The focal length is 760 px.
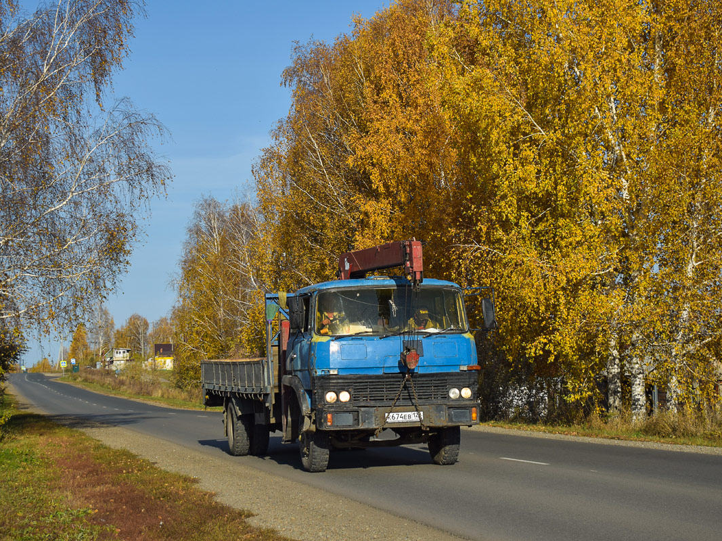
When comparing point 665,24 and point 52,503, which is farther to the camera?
point 665,24

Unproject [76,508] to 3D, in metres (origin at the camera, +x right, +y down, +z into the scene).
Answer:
(-3.36, 2.81, 8.99)

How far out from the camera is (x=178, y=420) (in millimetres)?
29004

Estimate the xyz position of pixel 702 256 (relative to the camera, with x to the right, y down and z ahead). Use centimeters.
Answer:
(754, -31, 1691)

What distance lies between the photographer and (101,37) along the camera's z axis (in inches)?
715

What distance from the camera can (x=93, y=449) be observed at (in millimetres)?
16961

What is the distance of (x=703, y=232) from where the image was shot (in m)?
17.0

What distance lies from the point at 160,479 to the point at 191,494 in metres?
1.75

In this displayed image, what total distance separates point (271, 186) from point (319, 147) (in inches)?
140

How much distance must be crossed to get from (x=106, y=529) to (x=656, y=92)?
1515 centimetres

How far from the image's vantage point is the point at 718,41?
18237mm

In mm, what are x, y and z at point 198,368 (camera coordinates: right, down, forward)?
(-10506, 6368, 49333)

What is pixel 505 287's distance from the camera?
1819cm

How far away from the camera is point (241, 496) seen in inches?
396

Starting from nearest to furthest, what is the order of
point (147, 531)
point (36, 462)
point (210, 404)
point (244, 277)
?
point (147, 531), point (36, 462), point (210, 404), point (244, 277)

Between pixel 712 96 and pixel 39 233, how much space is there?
52.0 feet

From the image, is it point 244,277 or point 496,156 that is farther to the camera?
point 244,277

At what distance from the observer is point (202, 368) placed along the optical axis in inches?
726

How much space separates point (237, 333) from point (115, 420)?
56.2ft

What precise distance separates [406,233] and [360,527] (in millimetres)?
18749

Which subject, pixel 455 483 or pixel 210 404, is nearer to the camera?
pixel 455 483

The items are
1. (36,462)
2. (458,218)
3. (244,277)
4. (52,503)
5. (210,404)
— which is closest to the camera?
(52,503)

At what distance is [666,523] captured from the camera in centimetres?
725
